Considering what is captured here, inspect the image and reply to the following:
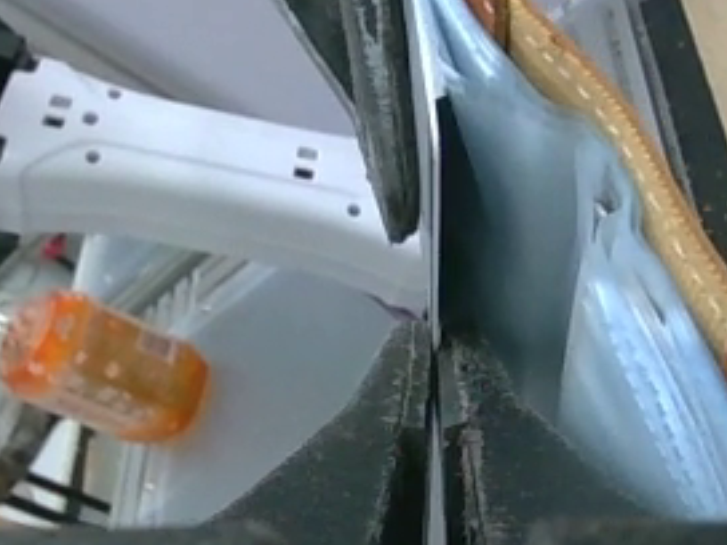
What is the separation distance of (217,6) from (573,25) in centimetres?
24.7

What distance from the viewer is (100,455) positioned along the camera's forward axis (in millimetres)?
2662

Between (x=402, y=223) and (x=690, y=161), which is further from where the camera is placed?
(x=690, y=161)

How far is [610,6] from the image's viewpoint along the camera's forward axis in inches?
27.46

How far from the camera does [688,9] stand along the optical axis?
641mm

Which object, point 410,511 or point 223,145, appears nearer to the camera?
point 410,511

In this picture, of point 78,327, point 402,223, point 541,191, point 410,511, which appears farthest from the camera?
point 78,327

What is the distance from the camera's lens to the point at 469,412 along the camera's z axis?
0.105m

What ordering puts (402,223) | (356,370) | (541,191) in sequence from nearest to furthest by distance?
(541,191)
(402,223)
(356,370)

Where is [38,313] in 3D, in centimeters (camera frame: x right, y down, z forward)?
(-24.8, 3.1, 82.8)

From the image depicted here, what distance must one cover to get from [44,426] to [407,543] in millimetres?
1688

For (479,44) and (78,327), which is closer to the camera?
(479,44)

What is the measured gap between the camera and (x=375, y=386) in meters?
0.115

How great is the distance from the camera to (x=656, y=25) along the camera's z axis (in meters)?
0.660

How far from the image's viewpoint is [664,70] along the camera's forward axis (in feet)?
2.075

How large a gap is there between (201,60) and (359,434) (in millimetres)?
696

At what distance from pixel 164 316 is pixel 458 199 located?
954 mm

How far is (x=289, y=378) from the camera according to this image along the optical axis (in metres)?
0.811

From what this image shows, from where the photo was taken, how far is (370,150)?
0.158 metres

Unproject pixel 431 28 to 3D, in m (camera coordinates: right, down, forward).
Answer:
(0.008, -0.028, 0.121)

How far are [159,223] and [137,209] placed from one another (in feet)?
0.035

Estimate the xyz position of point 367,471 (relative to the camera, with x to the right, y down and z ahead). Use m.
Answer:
(0.000, 0.017, 0.090)
